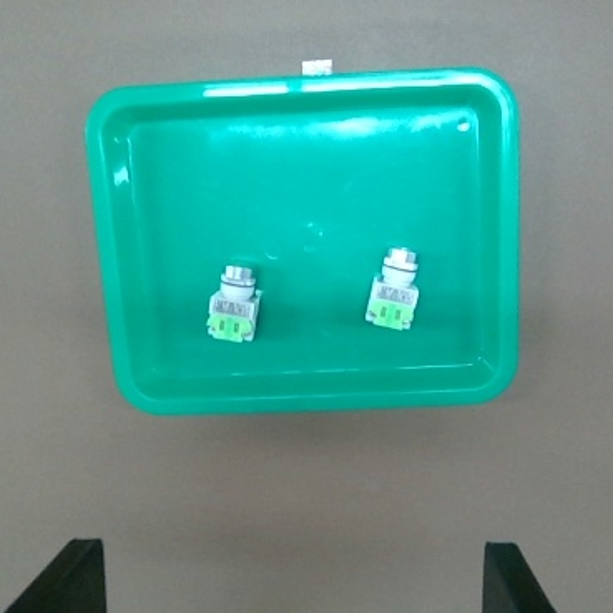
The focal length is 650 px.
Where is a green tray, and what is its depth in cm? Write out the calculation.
Location: (293, 180)
Edges: (100, 253), (517, 233)
Span in the image = sqrt((517 - 100)^2 + (253 - 233)^2) = 417 px
Physical span: about 32.8 cm
Distance = focal length * physical span / span in the image = 650 * 32.8 / 417 = 51.1 cm
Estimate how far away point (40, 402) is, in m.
0.571
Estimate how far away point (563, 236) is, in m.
0.528
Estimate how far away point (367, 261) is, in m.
0.536
